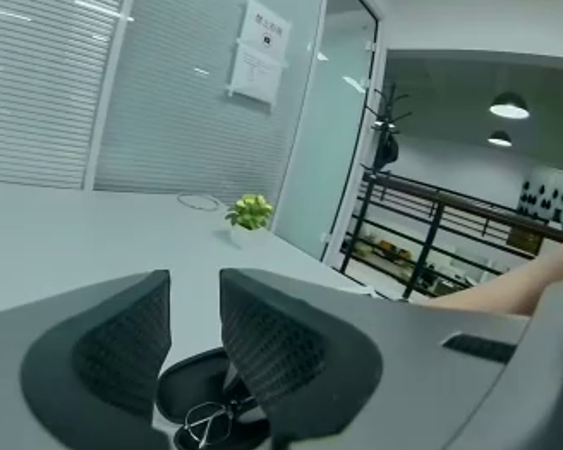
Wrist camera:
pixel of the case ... column 193, row 377
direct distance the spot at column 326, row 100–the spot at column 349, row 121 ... 40 centimeters.
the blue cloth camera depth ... No blue cloth in view.
